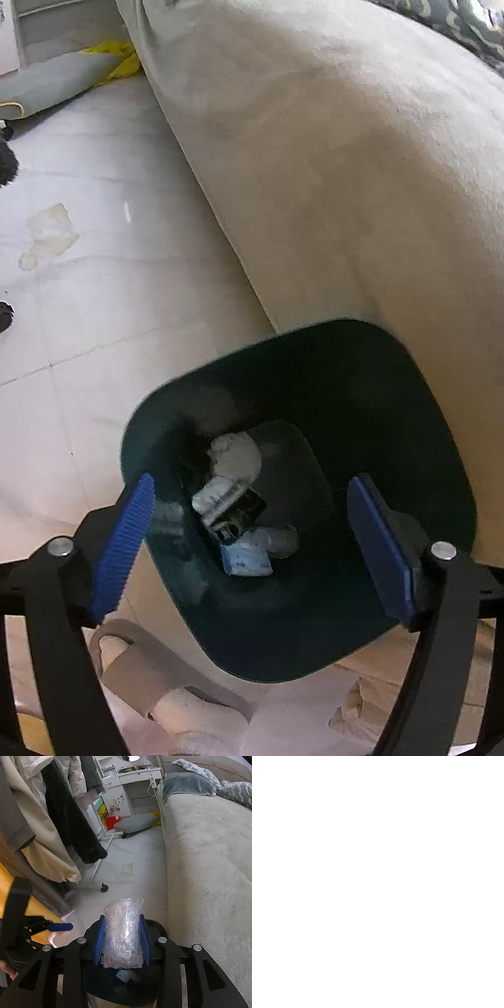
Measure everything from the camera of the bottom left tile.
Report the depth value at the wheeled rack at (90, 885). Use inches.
29.8 in
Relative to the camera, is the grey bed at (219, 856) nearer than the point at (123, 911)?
No
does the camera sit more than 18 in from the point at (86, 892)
Yes
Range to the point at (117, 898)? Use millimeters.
706 mm
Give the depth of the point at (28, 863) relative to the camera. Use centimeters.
40.0 cm
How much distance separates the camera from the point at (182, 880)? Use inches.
8.6 in
